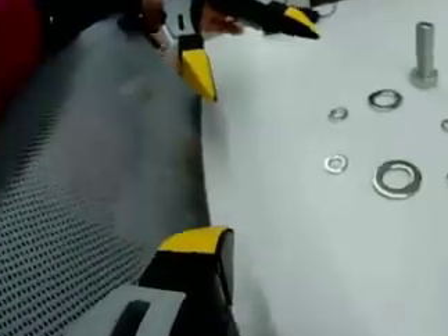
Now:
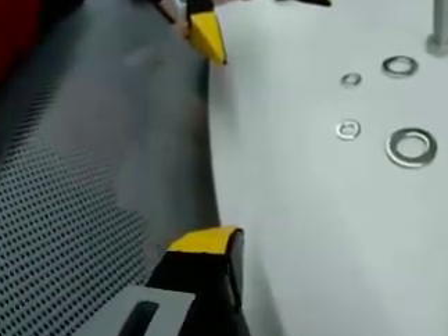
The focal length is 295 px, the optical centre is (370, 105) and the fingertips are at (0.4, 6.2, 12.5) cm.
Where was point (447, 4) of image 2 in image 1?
[429, 38]
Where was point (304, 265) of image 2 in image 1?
[298, 295]
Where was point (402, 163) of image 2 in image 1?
[388, 194]
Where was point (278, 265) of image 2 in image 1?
[272, 295]
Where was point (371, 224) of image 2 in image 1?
[359, 254]
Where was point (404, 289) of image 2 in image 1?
[392, 316]
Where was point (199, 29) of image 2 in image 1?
[190, 66]
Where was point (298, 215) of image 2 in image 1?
[291, 247]
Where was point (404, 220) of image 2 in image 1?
[390, 249]
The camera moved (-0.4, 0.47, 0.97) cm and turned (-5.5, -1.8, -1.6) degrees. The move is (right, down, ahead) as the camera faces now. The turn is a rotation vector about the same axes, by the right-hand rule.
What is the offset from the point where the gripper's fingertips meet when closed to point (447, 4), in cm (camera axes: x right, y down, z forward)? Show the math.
Same point in image 1: (429, 38)
Lens distortion: small
Without the rotation = (429, 38) rotated by (5.5, 1.8, 1.6) degrees = (443, 9)
Shift in y = 9 - 4 = 5 px, too small to triangulate
Depth by eye ≈ 26.7 cm
Right of the camera ≈ 7.4 cm
Down from the camera ≈ -9.8 cm
From the fingertips = (right, down, depth) - fingertips = (7.4, -9.8, 26.7) - (0.4, 6.2, 12.5) = (7.0, -16.0, 14.2) cm
Would the fingertips close on that exact spot? no
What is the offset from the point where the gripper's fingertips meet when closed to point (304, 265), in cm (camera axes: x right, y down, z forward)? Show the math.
Same point in image 1: (298, 295)
Lens distortion: too large to triangulate
Depth by eye ≈ 14.4 cm
Right of the camera ≈ -3.7 cm
Down from the camera ≈ 8.9 cm
From the fingertips = (right, down, depth) - fingertips = (-3.7, 8.9, 14.4) - (0.4, 6.2, 12.5) = (-4.1, 2.7, 1.9) cm
Would the fingertips close on that exact spot? no
